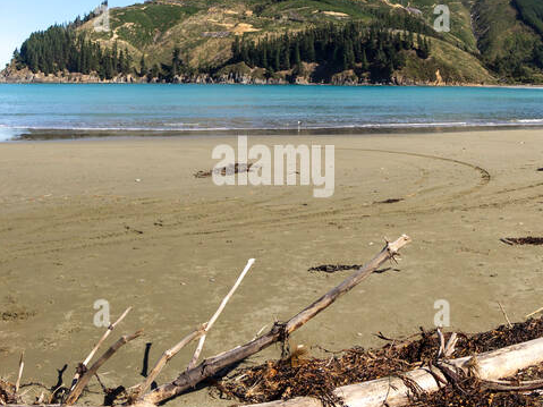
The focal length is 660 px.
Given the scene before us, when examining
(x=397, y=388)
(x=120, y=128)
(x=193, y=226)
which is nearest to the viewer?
(x=397, y=388)

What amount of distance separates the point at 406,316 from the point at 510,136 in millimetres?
25201

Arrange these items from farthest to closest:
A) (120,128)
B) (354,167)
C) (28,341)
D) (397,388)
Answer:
(120,128)
(354,167)
(28,341)
(397,388)

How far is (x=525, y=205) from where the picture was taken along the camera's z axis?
45.6 ft

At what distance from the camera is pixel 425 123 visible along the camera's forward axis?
4058 centimetres

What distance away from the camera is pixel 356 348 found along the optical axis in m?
6.78

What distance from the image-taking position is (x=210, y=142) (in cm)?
2876

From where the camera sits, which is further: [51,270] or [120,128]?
[120,128]

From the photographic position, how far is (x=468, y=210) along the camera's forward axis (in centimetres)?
1360

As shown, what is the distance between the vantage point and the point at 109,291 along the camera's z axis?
8830 millimetres

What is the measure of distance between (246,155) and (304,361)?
1732 cm

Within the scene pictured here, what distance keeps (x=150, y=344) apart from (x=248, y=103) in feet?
201

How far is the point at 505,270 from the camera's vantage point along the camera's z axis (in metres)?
9.35

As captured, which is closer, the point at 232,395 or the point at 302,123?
the point at 232,395

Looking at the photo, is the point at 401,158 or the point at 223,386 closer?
the point at 223,386

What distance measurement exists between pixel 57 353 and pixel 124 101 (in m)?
69.7

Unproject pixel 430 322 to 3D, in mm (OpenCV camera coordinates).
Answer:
(1830, 1373, 7579)

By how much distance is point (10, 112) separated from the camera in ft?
176

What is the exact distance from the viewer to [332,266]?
382 inches

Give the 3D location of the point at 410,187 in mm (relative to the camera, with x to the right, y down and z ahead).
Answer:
(3487, -391, 16521)

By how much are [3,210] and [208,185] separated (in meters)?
5.08

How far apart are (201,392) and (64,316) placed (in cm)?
272

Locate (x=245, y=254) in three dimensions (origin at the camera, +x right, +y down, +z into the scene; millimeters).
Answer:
(-413, 817, 10538)
